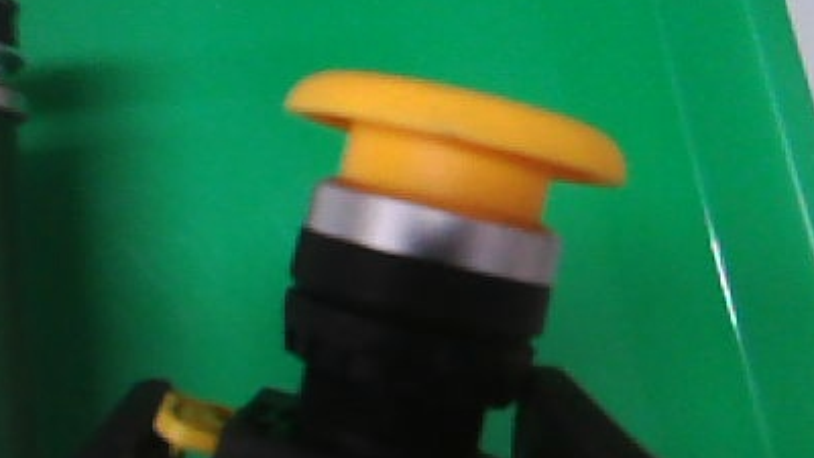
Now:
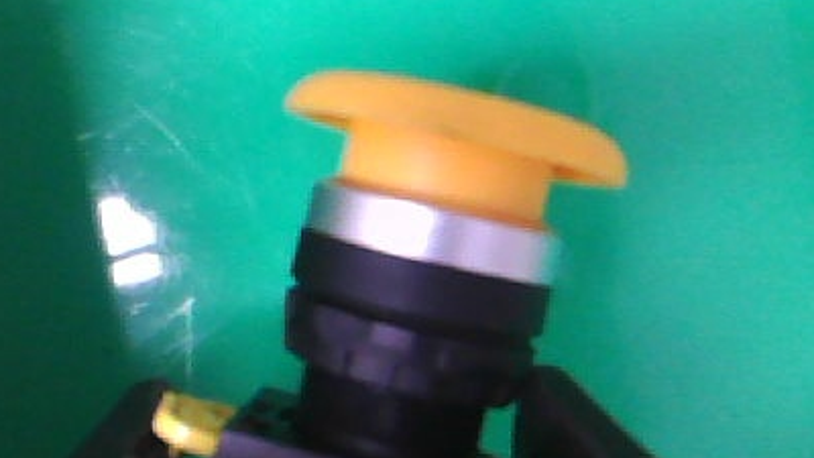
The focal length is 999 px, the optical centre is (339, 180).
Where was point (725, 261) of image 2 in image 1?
hidden
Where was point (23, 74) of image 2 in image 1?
[56, 220]
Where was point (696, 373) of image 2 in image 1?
hidden
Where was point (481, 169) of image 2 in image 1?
moved
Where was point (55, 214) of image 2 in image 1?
[66, 310]
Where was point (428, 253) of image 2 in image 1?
moved
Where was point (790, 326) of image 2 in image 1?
hidden
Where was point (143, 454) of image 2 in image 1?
on the gripper
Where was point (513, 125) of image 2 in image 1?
moved
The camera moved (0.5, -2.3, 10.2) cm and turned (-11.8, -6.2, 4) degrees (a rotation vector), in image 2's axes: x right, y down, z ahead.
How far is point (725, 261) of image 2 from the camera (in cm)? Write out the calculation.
Match in image 1: hidden, so can't triangulate
Estimated depth ≈ 17.5 cm
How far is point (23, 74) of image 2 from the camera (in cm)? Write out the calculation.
Match in image 1: (56, 220)
Lens distortion: small
With the camera's turn undone = (56, 220) rotated by (11.8, 6.2, -4) degrees = (164, 30)
Parallax in x = 164 − 23 = 141 px
Pixels from centre = 164 − 339 = -175 px
Depth = (focal length × move right − pixels from centre × move ahead) / parallax = (999 × 0.5 − (-175) × 10.2) / 141 = (499.5 − (-1785)) / 141 = 2284.5 / 141 = 16.2 cm
